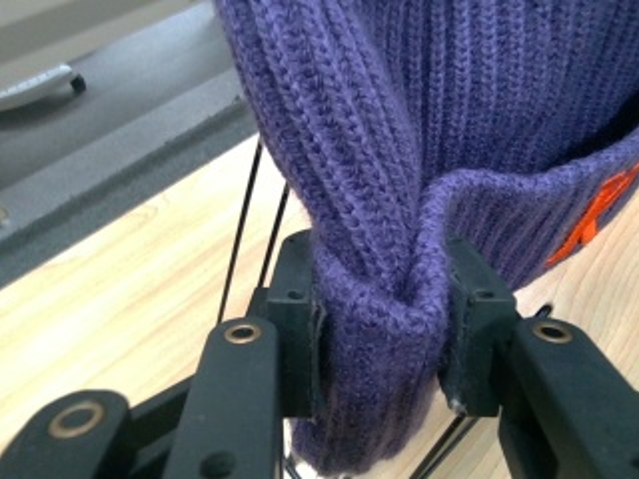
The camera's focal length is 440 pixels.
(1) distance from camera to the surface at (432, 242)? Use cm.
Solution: That's 8.1 cm.
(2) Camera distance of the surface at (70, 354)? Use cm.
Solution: Close to 34.4 cm.
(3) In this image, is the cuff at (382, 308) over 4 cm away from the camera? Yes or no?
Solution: yes
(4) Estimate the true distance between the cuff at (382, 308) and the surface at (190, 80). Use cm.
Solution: Just about 172.4 cm.
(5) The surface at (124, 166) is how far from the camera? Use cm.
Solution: That's 135.6 cm.
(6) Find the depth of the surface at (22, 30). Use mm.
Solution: About 1062 mm from the camera.
